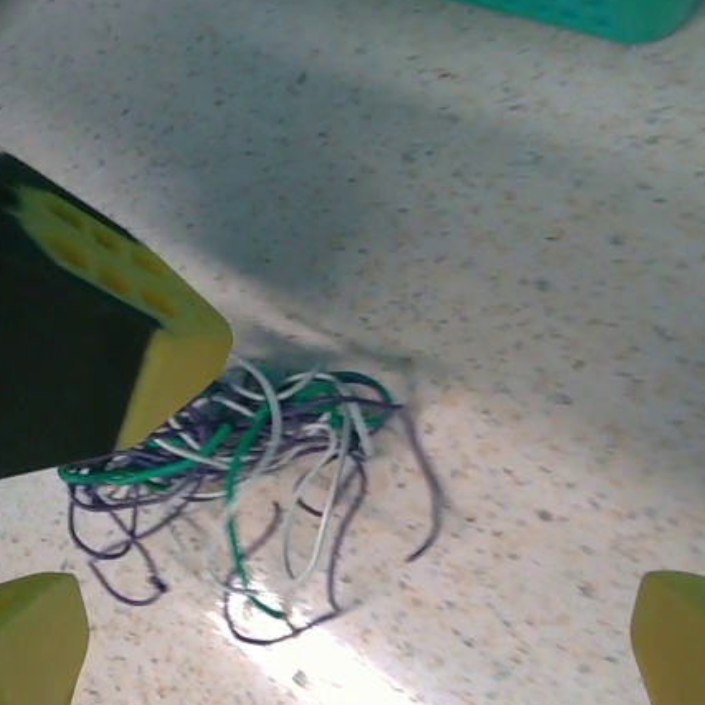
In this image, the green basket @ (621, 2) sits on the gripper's right.
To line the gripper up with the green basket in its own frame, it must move 84 mm up.
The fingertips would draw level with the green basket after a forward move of 143 mm.
